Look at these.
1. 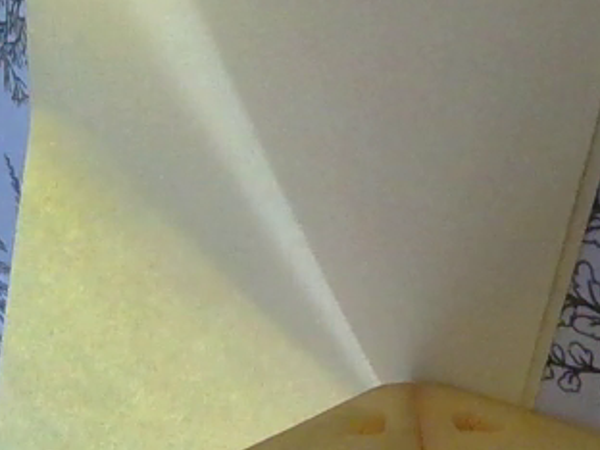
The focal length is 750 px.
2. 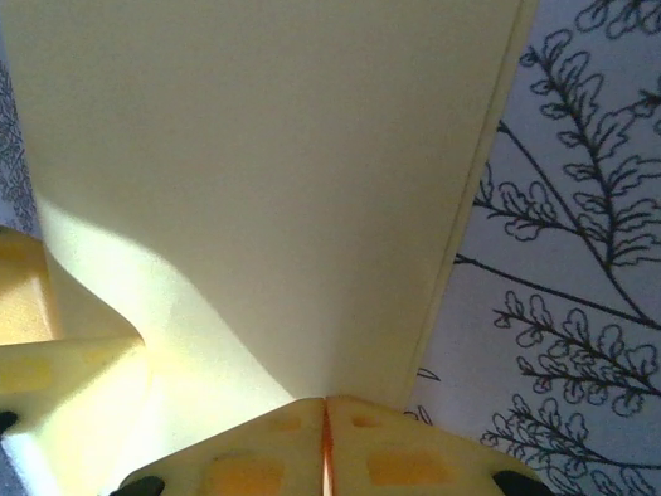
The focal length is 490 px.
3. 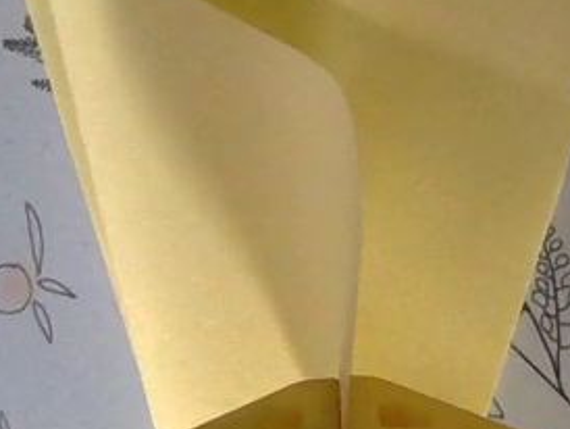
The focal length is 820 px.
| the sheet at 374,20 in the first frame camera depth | 76mm |
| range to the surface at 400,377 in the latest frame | 114mm |
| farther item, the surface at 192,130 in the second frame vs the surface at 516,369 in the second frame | The surface at 192,130 in the second frame |
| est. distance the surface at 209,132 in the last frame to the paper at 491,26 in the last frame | 46mm |
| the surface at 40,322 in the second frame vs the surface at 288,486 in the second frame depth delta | 79mm |
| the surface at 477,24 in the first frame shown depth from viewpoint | 67mm |
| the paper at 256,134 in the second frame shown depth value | 81mm |
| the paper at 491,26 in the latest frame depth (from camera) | 115mm |
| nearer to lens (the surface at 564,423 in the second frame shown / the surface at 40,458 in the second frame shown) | The surface at 564,423 in the second frame shown |
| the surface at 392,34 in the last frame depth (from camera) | 119mm |
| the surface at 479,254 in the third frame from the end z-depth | 78mm |
